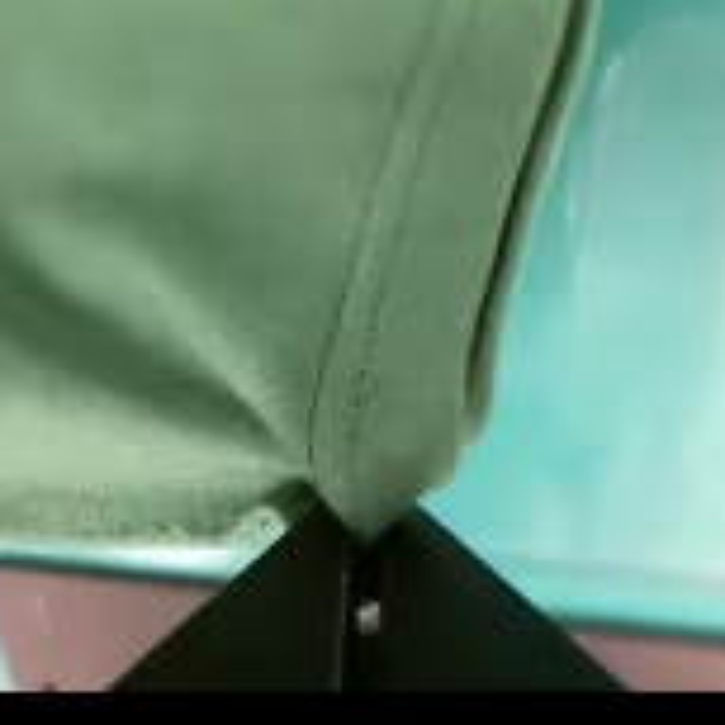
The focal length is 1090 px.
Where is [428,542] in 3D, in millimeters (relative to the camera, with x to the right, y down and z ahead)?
(9, 23, 141)

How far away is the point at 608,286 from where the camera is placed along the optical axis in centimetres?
25.7

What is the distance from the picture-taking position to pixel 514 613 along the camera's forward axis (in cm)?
12.0

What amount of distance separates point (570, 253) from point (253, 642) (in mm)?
162

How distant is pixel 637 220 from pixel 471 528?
0.10 meters

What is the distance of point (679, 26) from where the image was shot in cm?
22.0

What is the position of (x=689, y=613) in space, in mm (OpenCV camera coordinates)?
(92, 71, 311)

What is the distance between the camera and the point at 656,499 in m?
0.29

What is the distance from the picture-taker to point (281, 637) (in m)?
0.12

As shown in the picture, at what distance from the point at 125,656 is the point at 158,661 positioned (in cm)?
27.1

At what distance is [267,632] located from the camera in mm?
115

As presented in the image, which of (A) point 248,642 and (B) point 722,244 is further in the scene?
(B) point 722,244

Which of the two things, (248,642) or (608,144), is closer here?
(248,642)

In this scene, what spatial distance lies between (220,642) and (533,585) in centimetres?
21.3

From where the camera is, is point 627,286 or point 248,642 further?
point 627,286

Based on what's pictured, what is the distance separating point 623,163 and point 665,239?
0.071 feet

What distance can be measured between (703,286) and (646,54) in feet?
0.19

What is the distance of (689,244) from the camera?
24.8cm

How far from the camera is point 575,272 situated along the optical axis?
256 mm

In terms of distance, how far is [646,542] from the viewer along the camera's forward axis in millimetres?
299

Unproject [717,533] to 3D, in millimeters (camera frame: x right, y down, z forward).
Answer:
(94, 45, 294)
